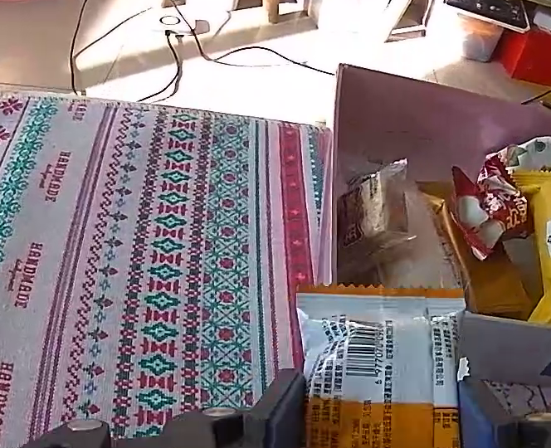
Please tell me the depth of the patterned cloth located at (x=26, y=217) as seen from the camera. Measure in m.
0.307

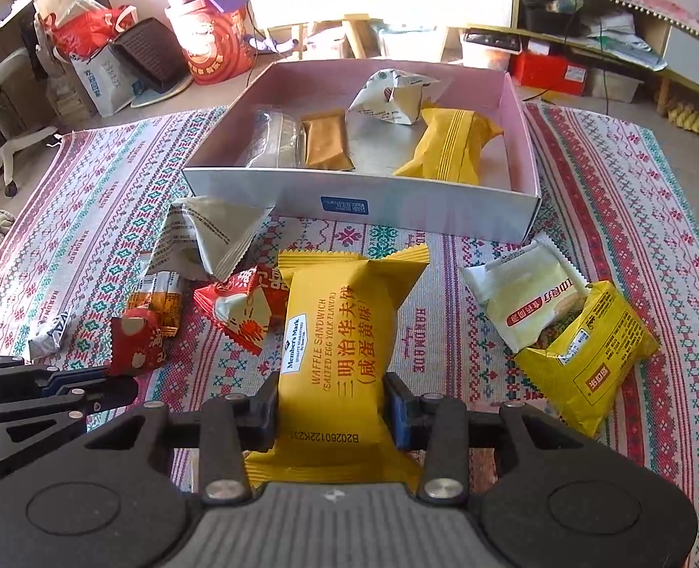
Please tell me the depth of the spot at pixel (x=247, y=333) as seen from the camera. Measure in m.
0.188

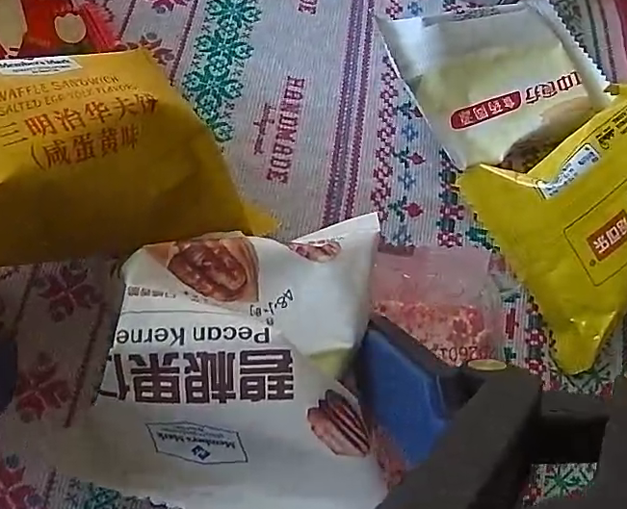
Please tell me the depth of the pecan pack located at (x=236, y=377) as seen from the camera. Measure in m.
0.117

